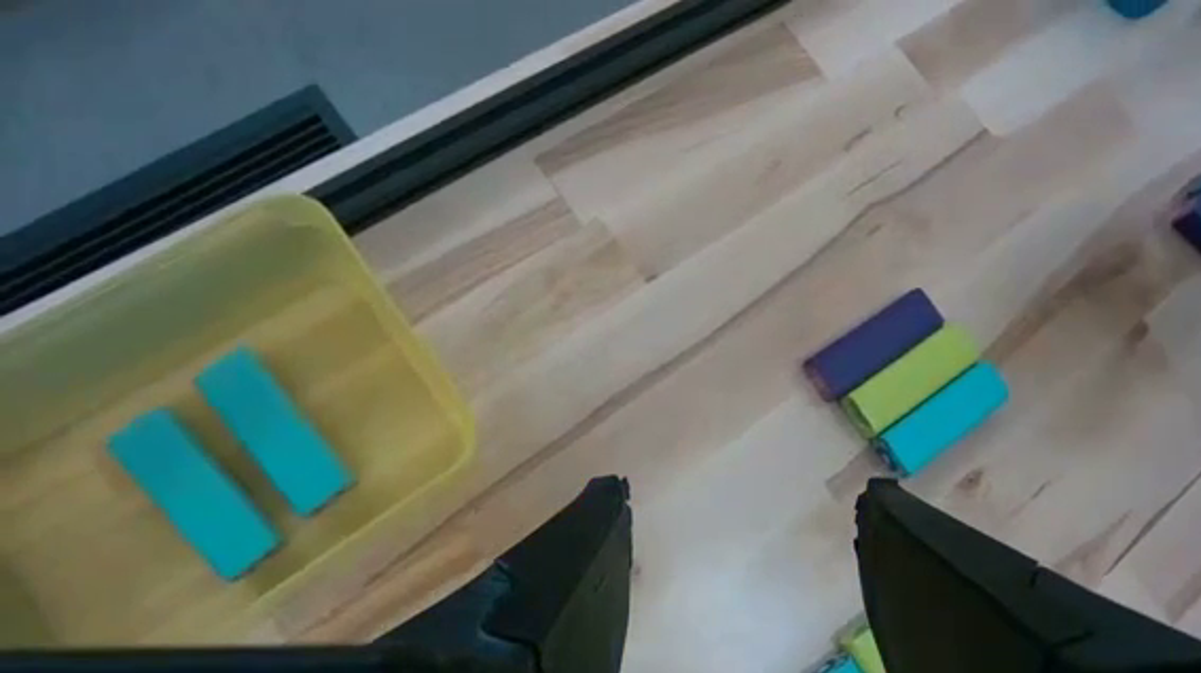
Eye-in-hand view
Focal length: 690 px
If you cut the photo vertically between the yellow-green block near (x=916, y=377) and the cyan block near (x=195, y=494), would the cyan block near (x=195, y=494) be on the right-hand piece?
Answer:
no
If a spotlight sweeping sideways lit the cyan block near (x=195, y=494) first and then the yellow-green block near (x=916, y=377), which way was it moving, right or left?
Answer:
right
